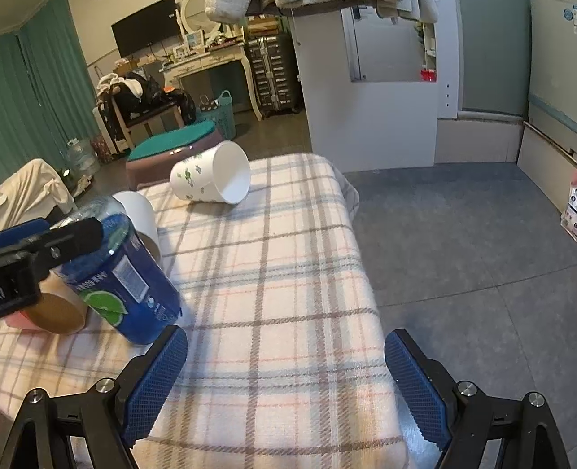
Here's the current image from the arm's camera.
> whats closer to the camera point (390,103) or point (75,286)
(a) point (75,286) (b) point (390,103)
(a) point (75,286)
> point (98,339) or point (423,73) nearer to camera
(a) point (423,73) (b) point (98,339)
(b) point (98,339)
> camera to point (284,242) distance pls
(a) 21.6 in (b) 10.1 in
(b) 10.1 in
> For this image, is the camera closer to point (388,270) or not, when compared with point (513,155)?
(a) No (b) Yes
(b) Yes
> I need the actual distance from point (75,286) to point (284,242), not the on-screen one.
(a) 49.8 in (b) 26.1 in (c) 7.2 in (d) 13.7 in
(c) 7.2 in
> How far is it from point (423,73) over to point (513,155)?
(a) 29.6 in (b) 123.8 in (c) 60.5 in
(a) 29.6 in
